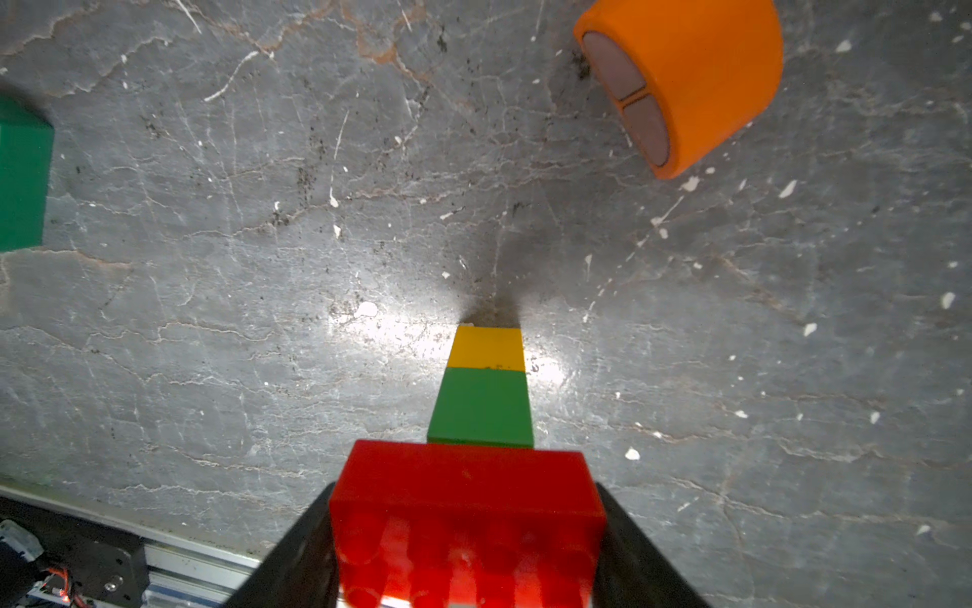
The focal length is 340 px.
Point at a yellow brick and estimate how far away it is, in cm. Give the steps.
Position in the image: (484, 347)
Edges: (452, 346), (523, 350)
Span in pixels = sqrt((523 - 452)^2 + (350 - 346)^2) = 71 px
Physical span: about 3.1 cm
Distance from the camera = focal length * physical span / span in pixels = 340 * 3.1 / 71 = 14.8 cm
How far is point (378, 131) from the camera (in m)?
0.15
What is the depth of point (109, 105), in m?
0.15
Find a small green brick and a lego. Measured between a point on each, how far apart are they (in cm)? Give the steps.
Small green brick: at (481, 414), depth: about 11.0 cm
Lego: at (460, 524), depth: about 7.8 cm
Gap in the image plane: about 1.5 cm
Depth gap = 11.0 - 7.8 = 3.2 cm
Straight-line distance = sqrt(gap in the image plane^2 + depth gap^2) = sqrt(1.5^2 + 3.2^2) = 3.5 cm
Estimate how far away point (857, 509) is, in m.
0.18
